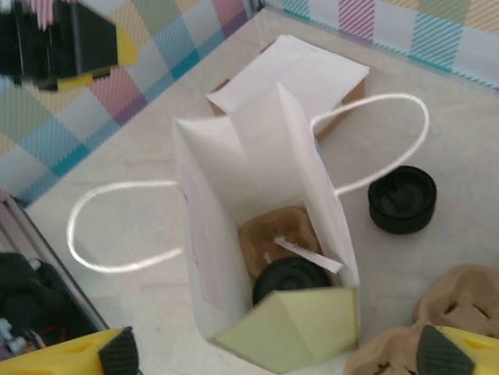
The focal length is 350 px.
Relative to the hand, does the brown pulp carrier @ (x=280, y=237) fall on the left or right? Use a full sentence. Relative to my fingers, the brown pulp carrier @ (x=280, y=237) is on my right.
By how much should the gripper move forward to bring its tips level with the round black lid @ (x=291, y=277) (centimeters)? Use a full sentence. Counting only the direction the gripper points, the round black lid @ (x=291, y=277) is ahead of the jaw tips by 24.3 centimeters.
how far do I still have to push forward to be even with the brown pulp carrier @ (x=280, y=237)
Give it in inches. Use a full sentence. Depth-wise, along the approach, the brown pulp carrier @ (x=280, y=237) lies in front of the fingers by 15.8 inches.
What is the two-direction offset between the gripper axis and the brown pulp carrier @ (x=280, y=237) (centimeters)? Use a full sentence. In the gripper frame, pointing the fingers straight at the brown pulp carrier @ (x=280, y=237) calls for a shift of 1.0 centimeters right and 20.0 centimeters down.
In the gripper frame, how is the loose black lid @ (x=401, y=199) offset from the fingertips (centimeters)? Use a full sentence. The fingertips will meet the loose black lid @ (x=401, y=199) after a gripper-frame move of 18.0 centimeters right, 12.8 centimeters down and 38.5 centimeters forward.
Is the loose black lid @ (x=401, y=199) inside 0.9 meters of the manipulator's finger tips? Yes
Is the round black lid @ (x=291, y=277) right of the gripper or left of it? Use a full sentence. In this image, the round black lid @ (x=291, y=277) sits on the gripper's right.
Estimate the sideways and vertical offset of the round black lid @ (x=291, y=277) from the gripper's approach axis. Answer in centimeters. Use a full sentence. To center the round black lid @ (x=291, y=277) on the tool axis, the gripper moves 2.0 centimeters right and 15.8 centimeters down.
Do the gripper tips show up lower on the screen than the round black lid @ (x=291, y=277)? Yes.
